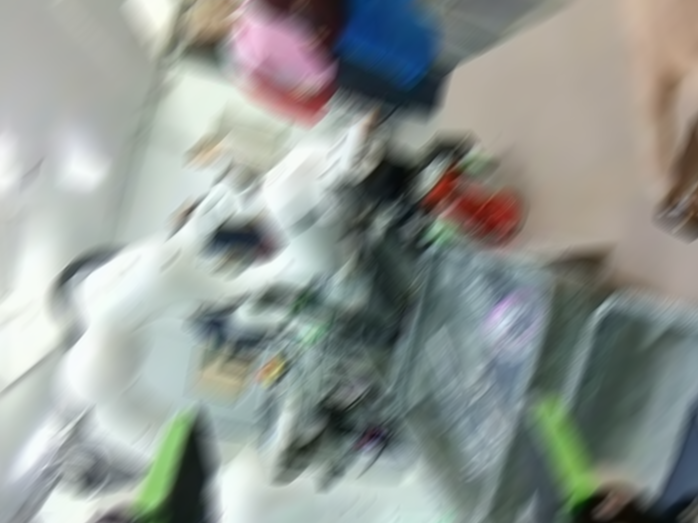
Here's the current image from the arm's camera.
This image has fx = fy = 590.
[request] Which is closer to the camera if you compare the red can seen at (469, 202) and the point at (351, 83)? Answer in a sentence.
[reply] Comparing how far the red can seen at (469, 202) and the point at (351, 83) are from the camera, the nearer is the red can seen at (469, 202).
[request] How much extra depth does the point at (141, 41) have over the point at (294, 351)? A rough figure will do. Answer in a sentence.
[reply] The range offset of the point at (141, 41) beyond the point at (294, 351) is 7 ft.
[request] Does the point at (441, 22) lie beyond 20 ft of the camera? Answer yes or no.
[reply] no
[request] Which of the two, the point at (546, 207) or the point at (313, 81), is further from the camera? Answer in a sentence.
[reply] Looking at the point at (546, 207) and the point at (313, 81), the one further back is the point at (313, 81).
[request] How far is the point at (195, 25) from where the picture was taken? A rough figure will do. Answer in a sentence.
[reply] Seen from the camera, the point at (195, 25) lies at a depth of 9 ft.
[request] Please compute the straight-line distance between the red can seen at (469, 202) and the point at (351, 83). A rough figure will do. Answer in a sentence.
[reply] The red can seen at (469, 202) and the point at (351, 83) sit about 7 ft from each other.
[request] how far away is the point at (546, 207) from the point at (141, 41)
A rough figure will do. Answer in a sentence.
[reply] The point at (141, 41) and the point at (546, 207) sit about 17 ft from each other.
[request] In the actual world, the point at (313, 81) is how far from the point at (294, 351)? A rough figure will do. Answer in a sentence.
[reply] The point at (313, 81) and the point at (294, 351) sit about 4 ft from each other.
